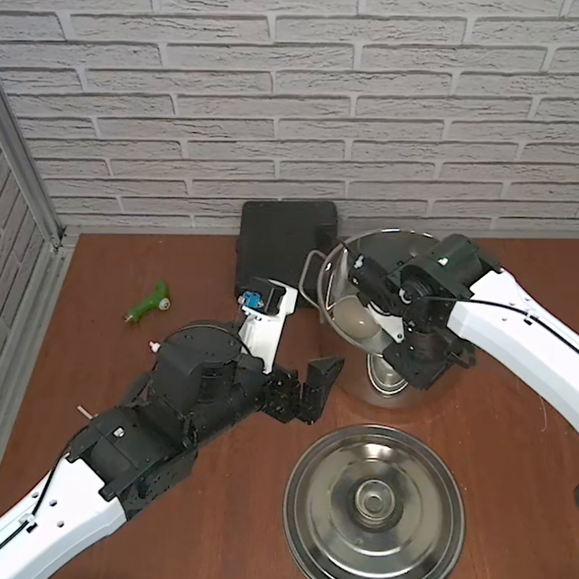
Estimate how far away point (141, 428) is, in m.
0.525
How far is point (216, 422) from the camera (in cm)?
56.8
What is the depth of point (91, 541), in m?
0.488
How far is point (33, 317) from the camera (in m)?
1.140
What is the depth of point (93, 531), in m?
0.479
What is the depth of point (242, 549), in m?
0.847
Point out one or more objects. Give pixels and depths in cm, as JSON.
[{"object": "stainless steel pot lid", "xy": [375, 513], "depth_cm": 85.8}, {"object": "black plastic tool case", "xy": [275, 240], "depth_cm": 115.3}, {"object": "green plastic tap fitting", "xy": [158, 298], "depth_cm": 110.7}]
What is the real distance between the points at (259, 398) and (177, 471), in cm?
12.0
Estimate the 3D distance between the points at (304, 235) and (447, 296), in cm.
64.0
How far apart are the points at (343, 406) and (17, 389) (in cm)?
55.3
